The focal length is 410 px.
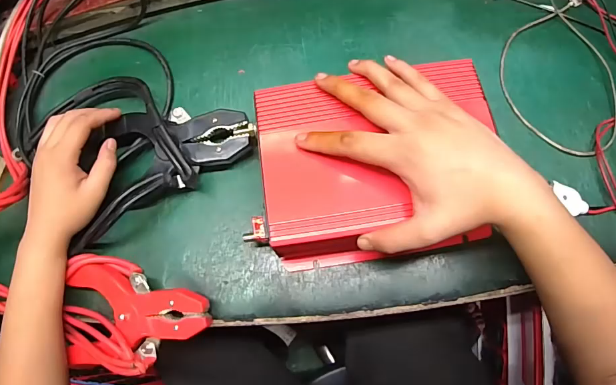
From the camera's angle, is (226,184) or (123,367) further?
(226,184)

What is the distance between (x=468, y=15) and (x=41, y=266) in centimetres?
53.3

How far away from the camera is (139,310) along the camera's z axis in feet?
1.13

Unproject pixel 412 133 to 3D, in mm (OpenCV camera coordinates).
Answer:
(76, -42, 287)

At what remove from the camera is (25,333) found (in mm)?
286

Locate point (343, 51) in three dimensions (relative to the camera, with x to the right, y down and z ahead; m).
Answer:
(0.040, -0.154, 0.432)

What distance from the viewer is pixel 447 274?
362 millimetres

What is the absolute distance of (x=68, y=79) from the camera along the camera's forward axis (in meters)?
0.46

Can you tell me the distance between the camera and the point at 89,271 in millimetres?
361

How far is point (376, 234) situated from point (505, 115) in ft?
0.70

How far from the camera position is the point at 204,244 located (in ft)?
1.29

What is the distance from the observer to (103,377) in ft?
2.23

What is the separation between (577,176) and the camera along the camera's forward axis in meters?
0.37

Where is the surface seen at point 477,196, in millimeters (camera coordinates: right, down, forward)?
(118, 4, 270)

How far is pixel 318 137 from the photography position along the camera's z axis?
12.59 inches

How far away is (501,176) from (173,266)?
1.002ft

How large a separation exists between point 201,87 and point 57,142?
16.8cm

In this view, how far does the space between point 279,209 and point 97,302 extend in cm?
22.3

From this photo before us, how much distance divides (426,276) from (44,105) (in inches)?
19.74
